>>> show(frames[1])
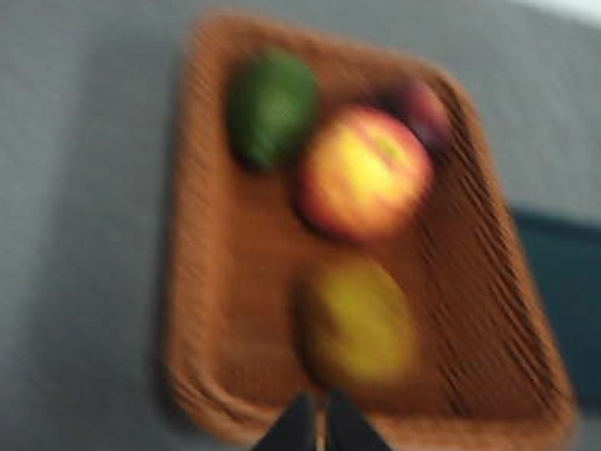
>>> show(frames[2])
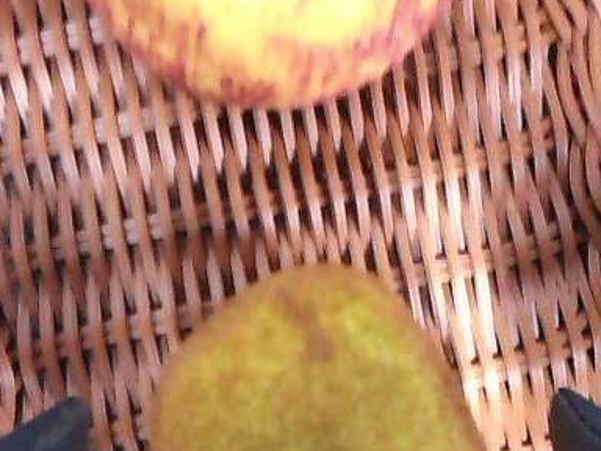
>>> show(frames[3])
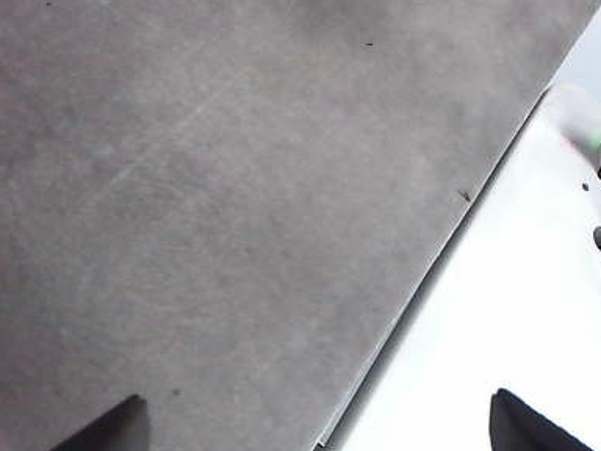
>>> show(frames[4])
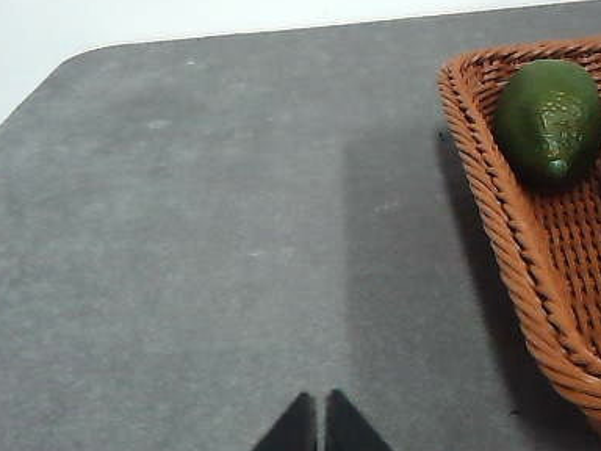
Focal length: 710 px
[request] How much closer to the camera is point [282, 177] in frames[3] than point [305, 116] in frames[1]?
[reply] 6.3 cm.
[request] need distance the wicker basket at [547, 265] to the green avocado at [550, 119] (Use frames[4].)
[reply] 12.5 cm.
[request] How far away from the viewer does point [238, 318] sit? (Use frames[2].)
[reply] 11.9 cm.
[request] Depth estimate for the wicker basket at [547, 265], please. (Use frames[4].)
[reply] 24.8 cm.
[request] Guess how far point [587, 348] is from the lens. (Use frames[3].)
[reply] 40.9 cm.
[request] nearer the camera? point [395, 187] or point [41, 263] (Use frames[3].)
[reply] Point [41, 263].
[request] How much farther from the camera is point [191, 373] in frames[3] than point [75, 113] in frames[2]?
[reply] 14.4 cm.
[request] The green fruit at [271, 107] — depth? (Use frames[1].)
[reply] 41.0 cm.
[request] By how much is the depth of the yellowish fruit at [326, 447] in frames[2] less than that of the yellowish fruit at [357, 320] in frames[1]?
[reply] 22.8 cm.
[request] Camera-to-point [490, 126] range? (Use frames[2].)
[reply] 15.9 cm.
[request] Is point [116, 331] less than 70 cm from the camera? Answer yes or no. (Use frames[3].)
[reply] Yes.
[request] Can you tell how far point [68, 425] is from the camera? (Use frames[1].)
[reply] 31.1 cm.
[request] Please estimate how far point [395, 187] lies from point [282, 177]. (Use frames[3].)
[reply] 6.9 cm.
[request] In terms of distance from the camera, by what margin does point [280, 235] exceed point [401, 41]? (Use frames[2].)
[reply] 4.5 cm.
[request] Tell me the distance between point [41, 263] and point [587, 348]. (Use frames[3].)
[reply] 30.1 cm.
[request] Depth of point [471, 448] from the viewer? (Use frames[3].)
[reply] 35.0 cm.
